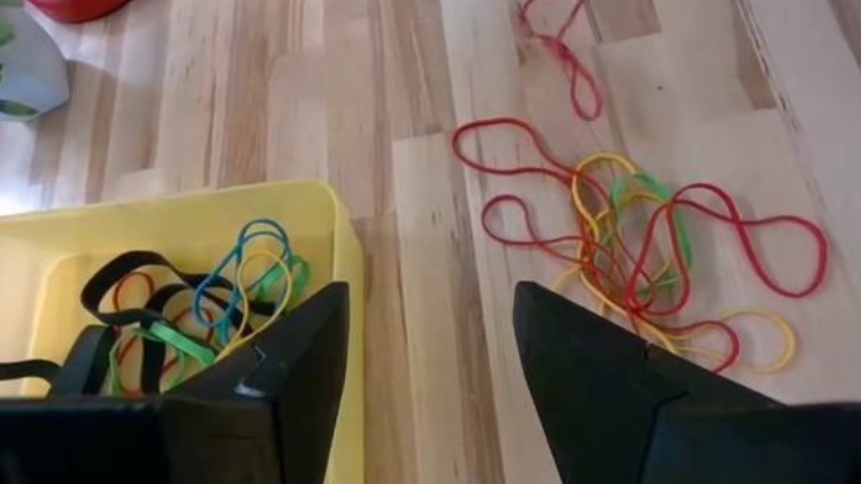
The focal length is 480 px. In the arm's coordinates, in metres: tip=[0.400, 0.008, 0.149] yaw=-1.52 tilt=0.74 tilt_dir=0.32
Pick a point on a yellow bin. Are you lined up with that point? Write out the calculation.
Yellow bin: pixel (16, 262)
Where the gripper would land if lowered straight down: (489, 360)
Offset right in the image ≈ -0.309 m
Offset up in the image ≈ 0.069 m
Image right, in the arm's axes = (cos(yaw), sin(yaw)) = (cos(-1.52), sin(-1.52)) = (0.051, -0.999)
Image up, in the arm's axes = (-sin(yaw), cos(yaw)) = (0.999, 0.051)
Move = offset right × image right + offset up × image up = -0.309 × (0.051, -0.999) + 0.069 × (0.999, 0.051) = (0.053, 0.312) m
Target = tip + move = (0.400, 0.008) + (0.053, 0.312) = (0.453, 0.320) m
Distance to move = √(0.053² + 0.312²) = 0.316 m
Lined up (within 0.02 m)? 0.316 ≥ 0.02, so no
